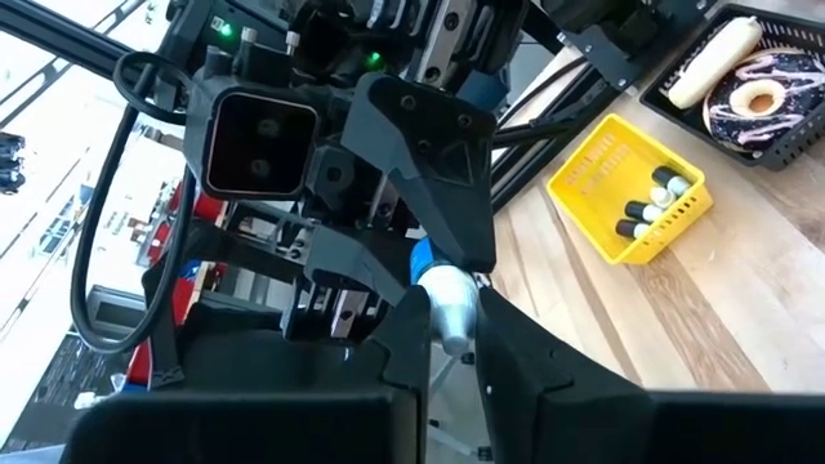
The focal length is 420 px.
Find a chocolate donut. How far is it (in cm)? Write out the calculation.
Location: (768, 92)
Opposite edges: (737, 66), (791, 127)
Span in pixels = √((791 − 737)² + (127 − 66)²) = 81 px
Actual span ≈ 6.8 cm
Depth = focal length × actual span ÷ span in pixels = 420 × 6.8 ÷ 81 = 35.3 cm
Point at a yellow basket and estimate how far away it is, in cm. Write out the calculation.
Location: (602, 179)
Opposite edges: (583, 145), (676, 238)
Span in pixels = √((676 − 583)² + (238 − 145)²) = 132 px
Actual span ≈ 14.8 cm
Depth = focal length × actual span ÷ span in pixels = 420 × 14.8 ÷ 132 = 47.1 cm
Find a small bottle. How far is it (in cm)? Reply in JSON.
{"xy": [668, 179], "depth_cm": 43.0}
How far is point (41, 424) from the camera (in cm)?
306.1
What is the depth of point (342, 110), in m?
0.181
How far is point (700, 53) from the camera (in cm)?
37.0
